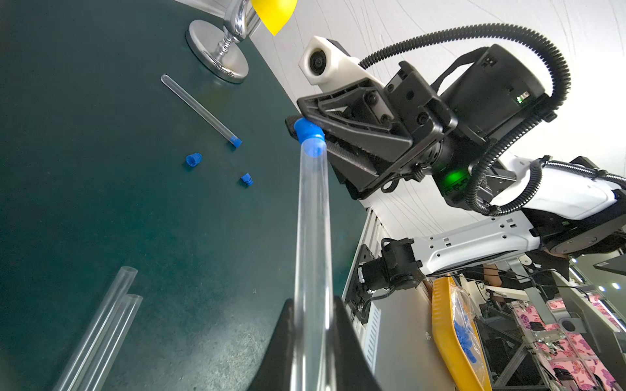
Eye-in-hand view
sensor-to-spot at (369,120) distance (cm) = 17
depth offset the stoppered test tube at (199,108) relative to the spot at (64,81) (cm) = 14
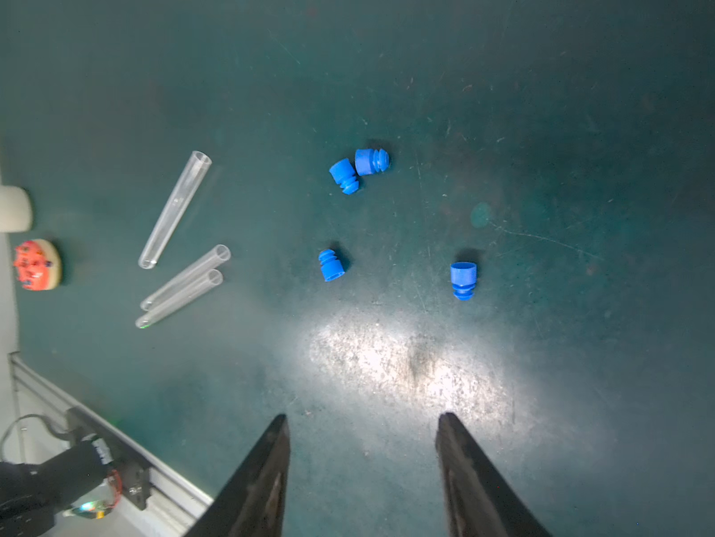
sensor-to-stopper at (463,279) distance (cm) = 19
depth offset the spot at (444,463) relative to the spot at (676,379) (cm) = -7
